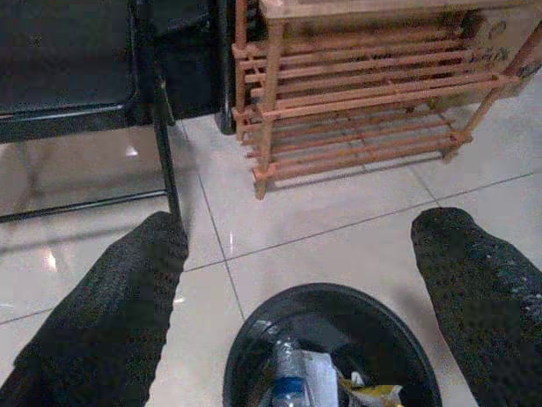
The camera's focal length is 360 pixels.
For this image, determine the depth of the point at column 208, row 18. Report lengths in cm. Answer: 80.0cm
Tell me which of the point at column 454, row 215 and the point at column 395, row 122 sits nearer to the lens. Answer: The point at column 454, row 215
Compared with the point at column 485, row 178, is the point at column 421, row 228 farther from the camera? Answer: Nope
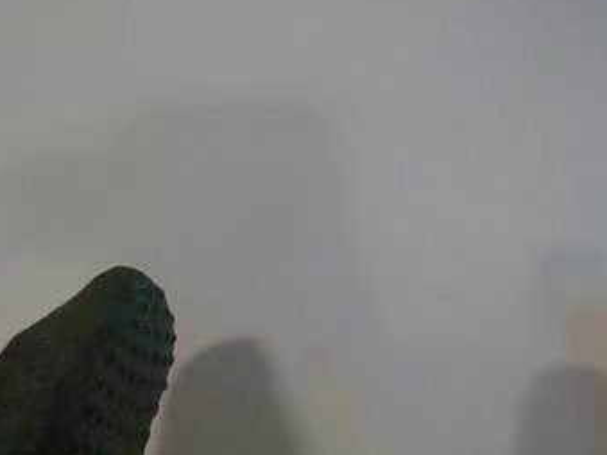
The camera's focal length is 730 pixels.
For this image, determine the depth of the point at column 128, row 153. Report lengths in cm. Answer: 15.2cm
Tell me which of the point at column 507, row 387 and the point at column 38, row 368 sits nearer to the lens. Answer: The point at column 38, row 368
Compared with the point at column 439, row 334, is the point at column 265, row 113 farther from the camera? Answer: Yep
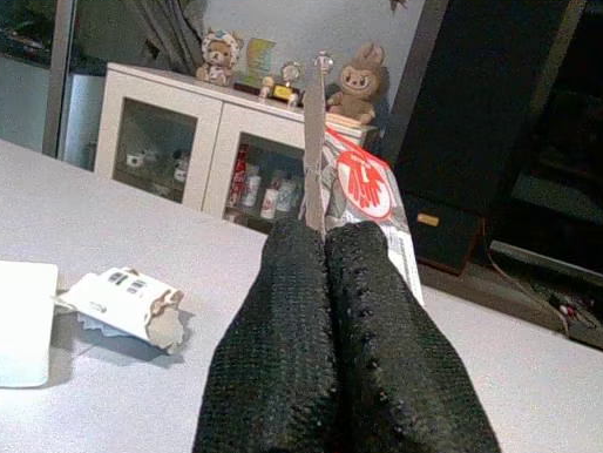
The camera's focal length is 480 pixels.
For this image, determine the depth of the point at column 19, row 227. Report lengths in cm. Answer: 61.4cm
Tell me which of the point at column 222, row 182 and the point at column 379, row 295 sits nearer to the lens. Answer: The point at column 379, row 295
Compared with the point at column 310, row 182, is the point at column 325, row 299 farther from the camera? Answer: Nope
